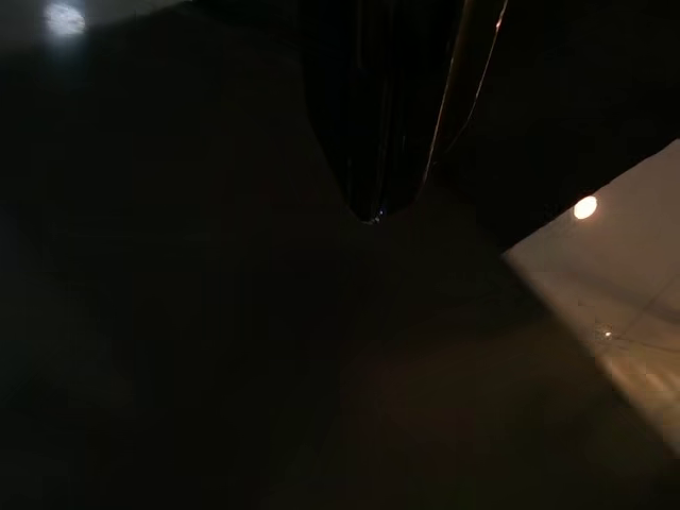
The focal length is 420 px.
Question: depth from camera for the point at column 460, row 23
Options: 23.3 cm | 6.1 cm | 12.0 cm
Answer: 6.1 cm

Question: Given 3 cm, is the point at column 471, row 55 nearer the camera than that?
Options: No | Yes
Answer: No

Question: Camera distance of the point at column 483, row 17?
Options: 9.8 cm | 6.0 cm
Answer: 6.0 cm

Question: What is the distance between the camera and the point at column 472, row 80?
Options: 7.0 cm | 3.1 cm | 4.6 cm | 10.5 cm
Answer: 7.0 cm

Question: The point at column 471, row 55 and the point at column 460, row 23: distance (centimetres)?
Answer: 0.5 cm.

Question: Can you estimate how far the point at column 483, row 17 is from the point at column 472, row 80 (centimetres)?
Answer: 1.1 cm.

